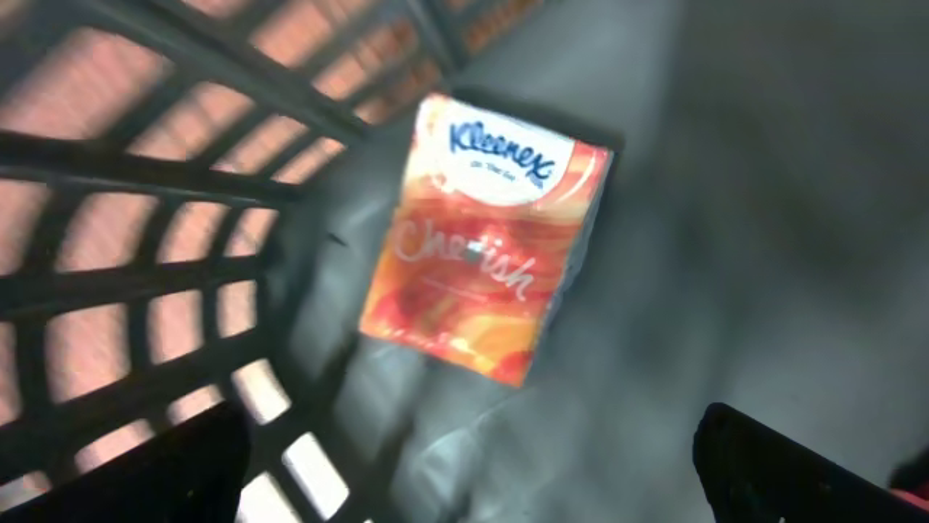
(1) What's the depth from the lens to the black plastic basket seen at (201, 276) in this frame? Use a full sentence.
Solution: The depth of the black plastic basket seen at (201, 276) is 13.2 cm.
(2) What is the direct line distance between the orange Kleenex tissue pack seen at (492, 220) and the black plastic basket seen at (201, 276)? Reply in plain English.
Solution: Straight-line distance, the orange Kleenex tissue pack seen at (492, 220) to the black plastic basket seen at (201, 276): 8.4 cm.
